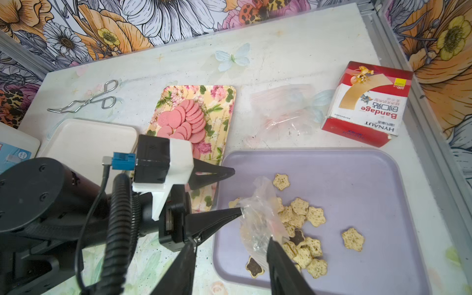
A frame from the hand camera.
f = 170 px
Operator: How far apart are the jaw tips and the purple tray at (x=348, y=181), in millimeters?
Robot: About 286 millimeters.
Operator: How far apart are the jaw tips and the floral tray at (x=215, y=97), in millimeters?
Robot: About 376 millimeters.
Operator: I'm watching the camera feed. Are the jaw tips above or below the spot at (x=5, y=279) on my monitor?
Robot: Above.
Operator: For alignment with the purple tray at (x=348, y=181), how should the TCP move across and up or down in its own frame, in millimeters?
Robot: 205 millimeters right, then 84 millimeters down.
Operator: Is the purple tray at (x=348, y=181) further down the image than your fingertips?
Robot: No.
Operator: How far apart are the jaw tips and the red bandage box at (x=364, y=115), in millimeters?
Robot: About 324 millimeters.
